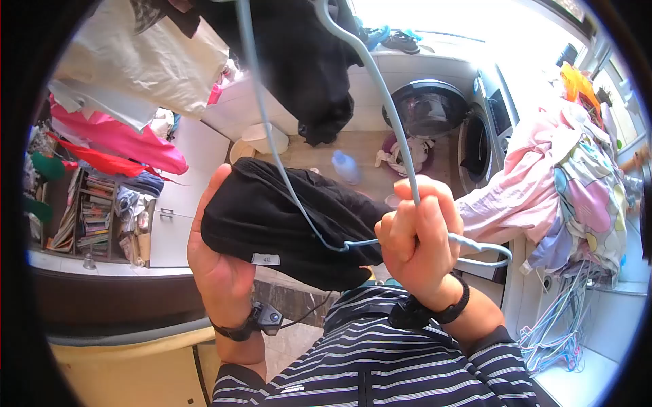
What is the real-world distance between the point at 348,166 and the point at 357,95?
0.57 metres

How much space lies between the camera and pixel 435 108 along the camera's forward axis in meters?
0.79

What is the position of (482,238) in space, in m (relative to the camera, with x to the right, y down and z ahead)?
(0.496, 0.089, 0.583)

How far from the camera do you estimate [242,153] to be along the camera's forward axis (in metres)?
1.64

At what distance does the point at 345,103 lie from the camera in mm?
494

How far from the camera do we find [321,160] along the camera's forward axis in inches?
60.11

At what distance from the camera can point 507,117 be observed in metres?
0.46

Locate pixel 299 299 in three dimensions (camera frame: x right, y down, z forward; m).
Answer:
(-0.257, 0.589, 1.313)

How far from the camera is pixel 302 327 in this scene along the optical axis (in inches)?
49.38

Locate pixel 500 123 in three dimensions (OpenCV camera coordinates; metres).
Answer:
(0.562, -0.309, 0.504)

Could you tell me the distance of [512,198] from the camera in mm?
418

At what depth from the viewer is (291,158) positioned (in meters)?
1.52

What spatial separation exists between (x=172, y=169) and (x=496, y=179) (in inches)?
52.20

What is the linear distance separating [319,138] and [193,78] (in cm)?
40.7

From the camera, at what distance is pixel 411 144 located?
1194mm
